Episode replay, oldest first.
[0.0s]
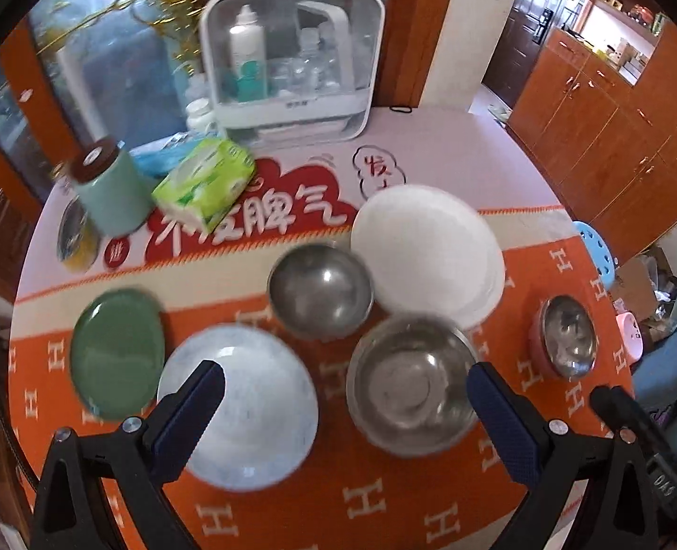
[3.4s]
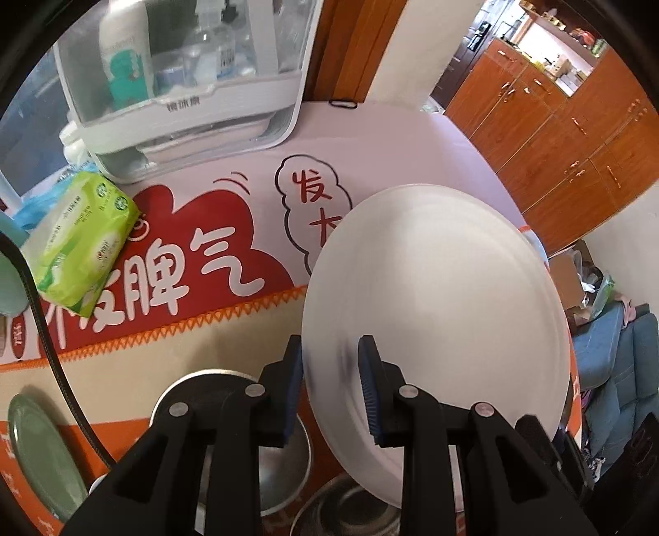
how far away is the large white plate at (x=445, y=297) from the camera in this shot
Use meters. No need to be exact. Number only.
0.16
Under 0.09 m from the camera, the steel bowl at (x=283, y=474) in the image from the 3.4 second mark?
No
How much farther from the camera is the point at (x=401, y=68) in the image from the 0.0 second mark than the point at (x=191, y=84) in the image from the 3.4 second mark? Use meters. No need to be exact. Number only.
0.32
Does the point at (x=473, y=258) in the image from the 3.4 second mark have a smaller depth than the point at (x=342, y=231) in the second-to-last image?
Yes
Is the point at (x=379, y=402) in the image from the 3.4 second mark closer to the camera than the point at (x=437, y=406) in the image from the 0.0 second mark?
Yes
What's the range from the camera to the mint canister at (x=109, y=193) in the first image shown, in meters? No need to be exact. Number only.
0.29
